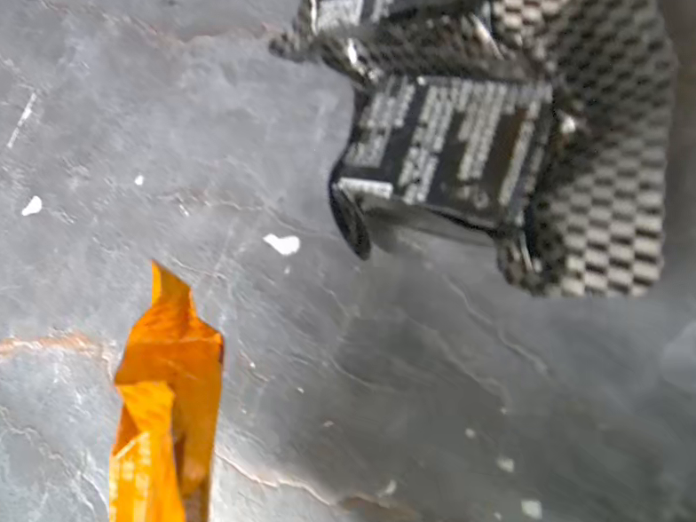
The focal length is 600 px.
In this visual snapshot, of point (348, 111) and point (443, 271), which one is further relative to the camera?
point (348, 111)

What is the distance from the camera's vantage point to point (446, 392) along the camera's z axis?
0.166 meters

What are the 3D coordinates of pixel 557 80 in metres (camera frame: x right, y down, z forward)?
(0.046, -0.040, 0.172)

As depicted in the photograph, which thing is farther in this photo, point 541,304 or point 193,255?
point 193,255

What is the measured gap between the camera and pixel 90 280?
20.7cm

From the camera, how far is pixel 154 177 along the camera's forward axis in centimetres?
21.2

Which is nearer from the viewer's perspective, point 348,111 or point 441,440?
point 441,440

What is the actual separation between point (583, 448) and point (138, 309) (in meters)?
0.129

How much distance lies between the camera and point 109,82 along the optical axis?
233mm

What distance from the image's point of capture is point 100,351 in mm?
198

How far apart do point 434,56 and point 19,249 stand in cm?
16.7

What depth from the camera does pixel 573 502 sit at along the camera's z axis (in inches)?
6.02

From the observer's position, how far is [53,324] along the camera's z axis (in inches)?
8.17

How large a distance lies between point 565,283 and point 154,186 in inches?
5.17

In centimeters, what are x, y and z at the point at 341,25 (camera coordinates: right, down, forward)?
(-0.4, -6.2, 18.3)

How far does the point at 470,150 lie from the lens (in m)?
0.163

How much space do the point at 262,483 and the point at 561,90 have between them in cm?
12.0
